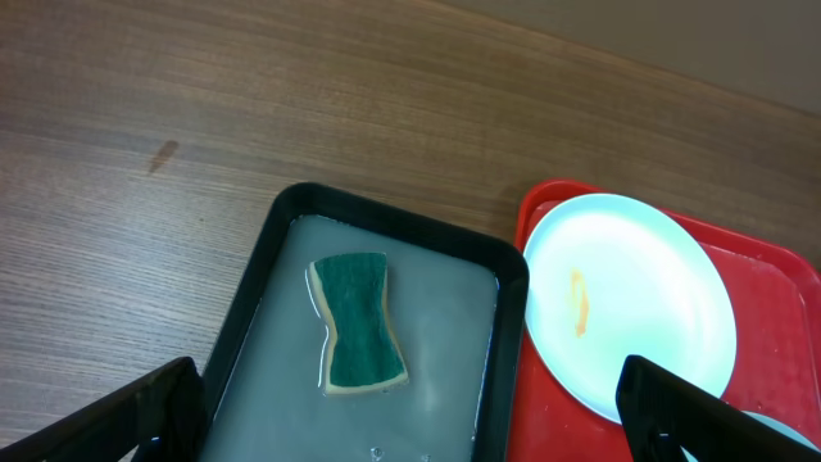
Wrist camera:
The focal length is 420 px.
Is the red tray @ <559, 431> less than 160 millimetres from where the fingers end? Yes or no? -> no
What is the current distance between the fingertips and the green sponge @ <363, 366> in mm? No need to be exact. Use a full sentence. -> The Euclidean distance from the gripper fingertips to the green sponge @ <363, 366> is 180 millimetres.
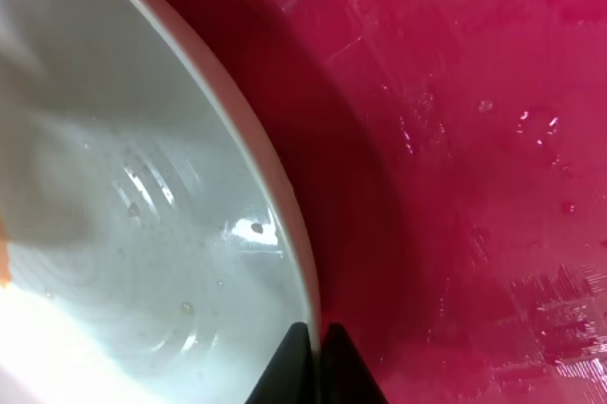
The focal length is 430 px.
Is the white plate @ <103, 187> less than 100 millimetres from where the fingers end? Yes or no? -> yes
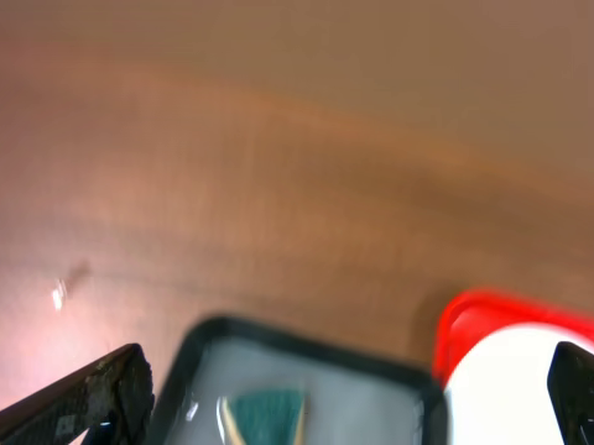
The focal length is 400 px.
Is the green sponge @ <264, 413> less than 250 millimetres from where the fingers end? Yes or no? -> yes
